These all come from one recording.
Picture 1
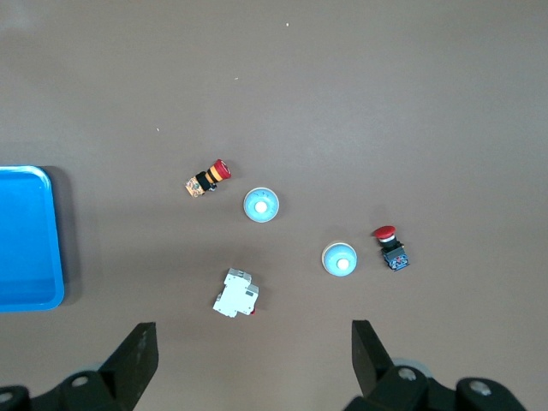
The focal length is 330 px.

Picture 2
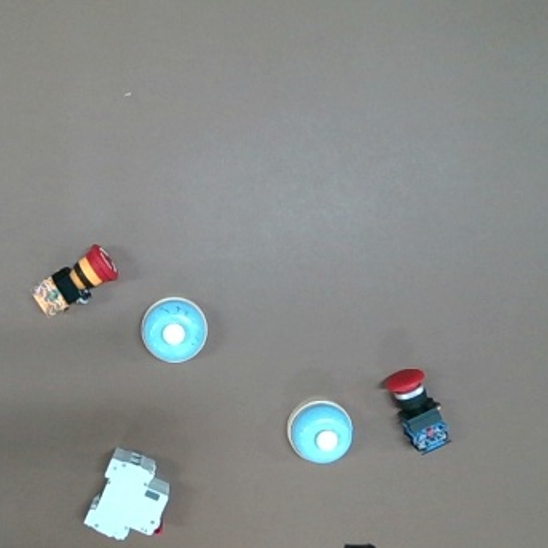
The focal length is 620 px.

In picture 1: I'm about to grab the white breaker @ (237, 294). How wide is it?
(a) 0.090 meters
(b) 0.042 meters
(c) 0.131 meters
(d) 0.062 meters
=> d
